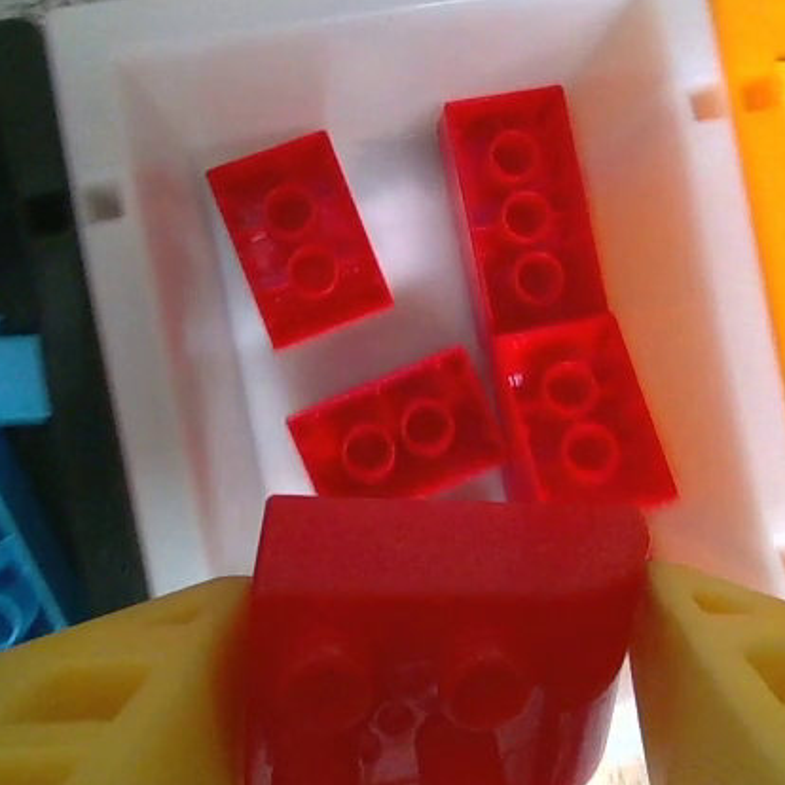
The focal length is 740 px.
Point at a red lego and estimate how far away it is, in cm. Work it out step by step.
Position in the image: (444, 609)
Edges: (244, 641), (625, 653)
Span in pixels = √((625 - 244)² + (653 - 641)²) = 381 px
Physical span ≈ 4.1 cm
Depth = focal length × physical span / span in pixels = 740 × 4.1 / 381 = 8.0 cm
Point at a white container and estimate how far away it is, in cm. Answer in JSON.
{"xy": [169, 88], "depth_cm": 14.0}
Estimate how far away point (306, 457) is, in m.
0.182
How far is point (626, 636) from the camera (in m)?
0.082
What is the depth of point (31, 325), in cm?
17.1
